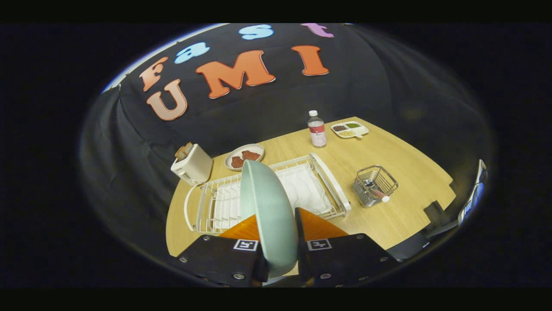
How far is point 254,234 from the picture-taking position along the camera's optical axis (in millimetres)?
88

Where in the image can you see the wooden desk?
[401,216]

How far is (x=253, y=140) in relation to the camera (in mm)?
802

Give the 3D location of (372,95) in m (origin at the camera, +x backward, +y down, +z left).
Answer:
(-0.630, -0.459, -0.564)

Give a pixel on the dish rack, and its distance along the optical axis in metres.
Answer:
(230, 200), 0.457 metres

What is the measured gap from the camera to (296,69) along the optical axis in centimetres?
54.7

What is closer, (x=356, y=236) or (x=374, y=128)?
(x=356, y=236)

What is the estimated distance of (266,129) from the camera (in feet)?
2.506

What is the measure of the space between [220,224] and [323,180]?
36.1 cm

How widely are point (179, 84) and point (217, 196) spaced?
2.309 ft

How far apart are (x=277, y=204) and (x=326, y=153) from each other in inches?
18.25

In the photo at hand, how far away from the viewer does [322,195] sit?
37.4 centimetres

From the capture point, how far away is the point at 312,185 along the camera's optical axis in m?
0.416

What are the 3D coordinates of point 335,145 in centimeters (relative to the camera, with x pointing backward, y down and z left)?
(-54.1, -7.4, -22.5)

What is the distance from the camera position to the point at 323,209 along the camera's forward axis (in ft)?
1.110

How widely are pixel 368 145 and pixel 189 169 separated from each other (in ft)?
2.425

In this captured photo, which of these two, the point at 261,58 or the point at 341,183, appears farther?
the point at 261,58

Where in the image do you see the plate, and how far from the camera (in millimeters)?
(269, 211), 89 millimeters

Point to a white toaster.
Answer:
[192, 164]

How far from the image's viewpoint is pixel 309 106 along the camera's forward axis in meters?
0.691

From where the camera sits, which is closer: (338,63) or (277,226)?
(277,226)

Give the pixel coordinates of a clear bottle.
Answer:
(317, 128)

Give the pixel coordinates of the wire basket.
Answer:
(374, 185)
